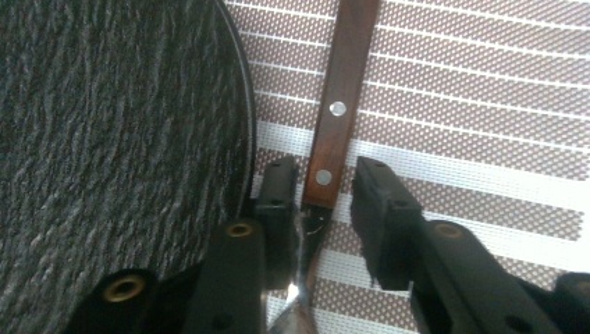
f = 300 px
**Question:** Given the wooden-handled utensil seen at column 340, row 84 and point column 413, row 255, return the one closer to the camera.
a) the wooden-handled utensil seen at column 340, row 84
b) point column 413, row 255
**Answer:** b) point column 413, row 255

**Question:** If I drew a straight line from point column 315, row 132 to the wooden-handled utensil seen at column 340, row 84, how long would it be?
a) 3.3 centimetres
b) 2.1 centimetres
**Answer:** b) 2.1 centimetres

**Question:** Find out if point column 551, row 50 is farther than 6 centimetres from the camera
a) No
b) Yes
**Answer:** b) Yes

**Question:** Let me know the depth of point column 32, row 201.
a) 6.0 centimetres
b) 12.1 centimetres
**Answer:** b) 12.1 centimetres

**Question:** What's the camera depth reading for point column 423, row 169?
a) 25.2 centimetres
b) 12.0 centimetres
c) 5.7 centimetres
d) 2.7 centimetres
**Answer:** b) 12.0 centimetres

**Question:** camera to point column 315, row 132 distance pls
a) 8.2 centimetres
b) 11.8 centimetres
c) 17.1 centimetres
**Answer:** b) 11.8 centimetres

